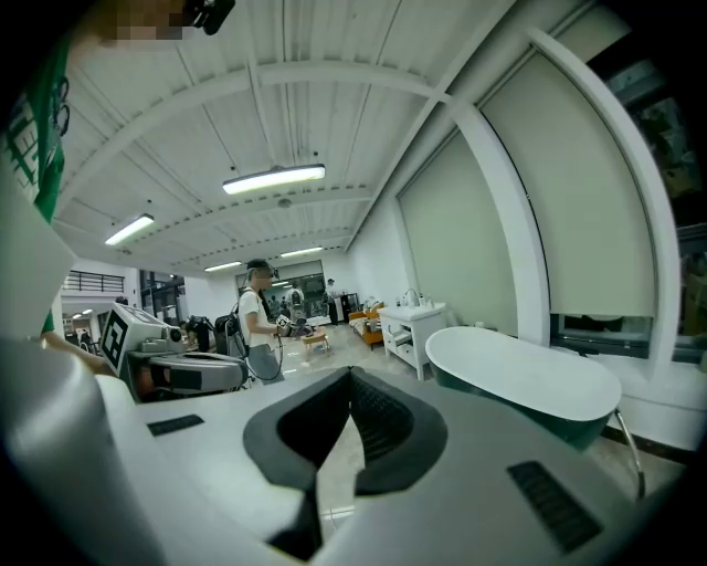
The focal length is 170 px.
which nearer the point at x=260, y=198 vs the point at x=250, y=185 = The point at x=250, y=185
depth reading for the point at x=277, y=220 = 3.15 meters
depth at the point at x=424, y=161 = 1.68 meters
